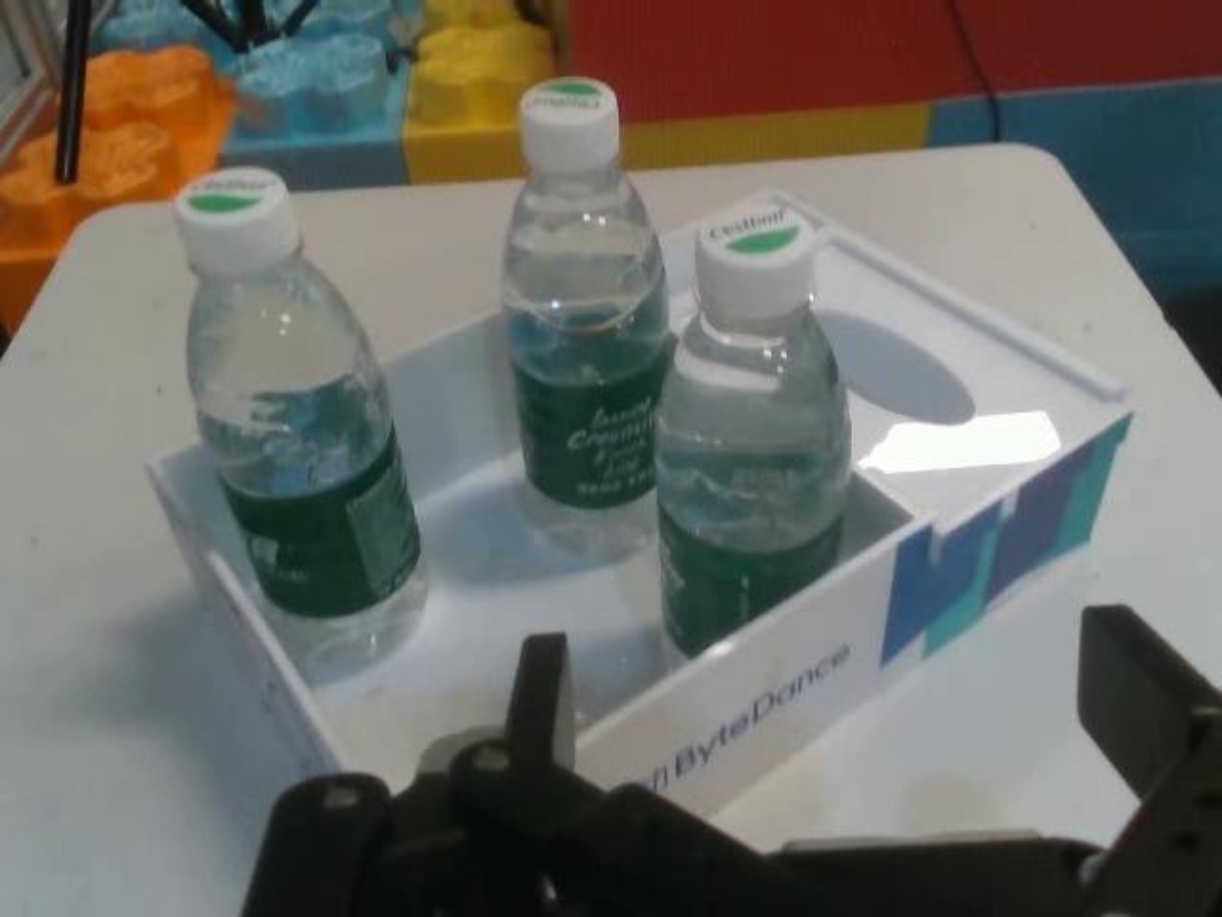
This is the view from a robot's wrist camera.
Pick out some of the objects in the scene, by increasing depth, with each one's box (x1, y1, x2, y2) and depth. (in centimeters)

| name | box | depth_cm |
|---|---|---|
| plastic water bottle | [657, 204, 850, 657] | 32.6 |
| plastic water bottle | [176, 168, 428, 663] | 35.4 |
| plastic water bottle | [502, 78, 668, 558] | 39.1 |
| white box tray | [149, 193, 1128, 814] | 40.7 |
| orange toy block | [0, 48, 235, 334] | 94.9 |
| blue toy block | [221, 32, 411, 191] | 95.0 |
| yellow toy block | [403, 21, 554, 183] | 95.1 |
| yellow toy block | [622, 103, 930, 170] | 99.1 |

